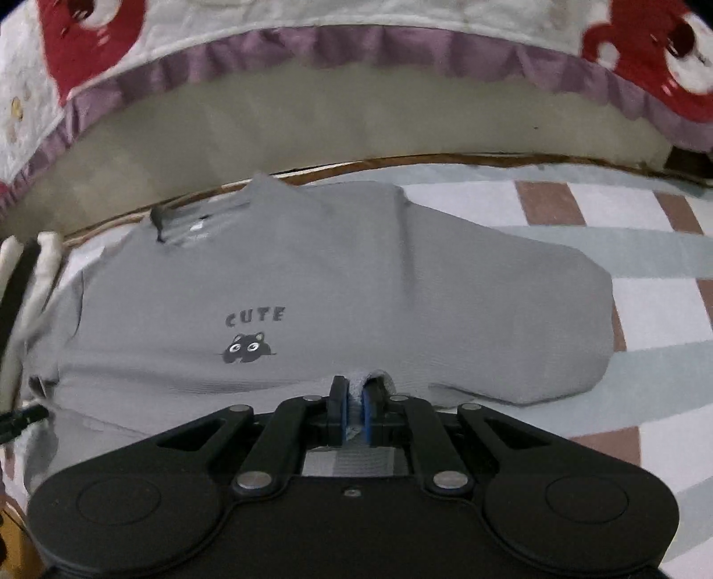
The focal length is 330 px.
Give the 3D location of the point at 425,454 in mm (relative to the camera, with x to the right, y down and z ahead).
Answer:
(16, 32, 66)

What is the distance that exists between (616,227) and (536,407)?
218mm

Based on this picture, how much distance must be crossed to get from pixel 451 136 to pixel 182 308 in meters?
0.357

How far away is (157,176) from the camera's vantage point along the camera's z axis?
40.7 cm

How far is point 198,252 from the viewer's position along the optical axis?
1.208ft

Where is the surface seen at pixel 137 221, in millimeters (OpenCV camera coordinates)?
(-359, -143, 459)

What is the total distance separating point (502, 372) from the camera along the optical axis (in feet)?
0.750

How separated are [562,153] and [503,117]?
0.322ft

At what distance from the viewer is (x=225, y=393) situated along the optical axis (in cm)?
27.0

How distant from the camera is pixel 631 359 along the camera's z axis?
0.200 m

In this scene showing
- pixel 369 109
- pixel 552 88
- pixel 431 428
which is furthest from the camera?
pixel 369 109

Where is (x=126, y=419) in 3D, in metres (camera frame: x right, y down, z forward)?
(-0.237, 0.119, 0.275)

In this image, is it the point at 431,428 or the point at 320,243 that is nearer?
the point at 431,428

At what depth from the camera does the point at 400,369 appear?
0.819 feet

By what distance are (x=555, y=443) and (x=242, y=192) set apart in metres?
0.430

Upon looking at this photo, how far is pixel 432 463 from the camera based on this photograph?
61 millimetres

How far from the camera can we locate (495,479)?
5.3 centimetres

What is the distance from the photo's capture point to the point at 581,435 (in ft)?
0.618

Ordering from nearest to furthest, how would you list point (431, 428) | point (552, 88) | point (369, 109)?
1. point (431, 428)
2. point (552, 88)
3. point (369, 109)

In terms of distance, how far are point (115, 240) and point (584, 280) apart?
65.4 cm

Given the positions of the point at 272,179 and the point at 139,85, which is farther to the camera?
the point at 272,179

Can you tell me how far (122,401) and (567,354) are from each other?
1.402 feet

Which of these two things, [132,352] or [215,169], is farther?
[215,169]
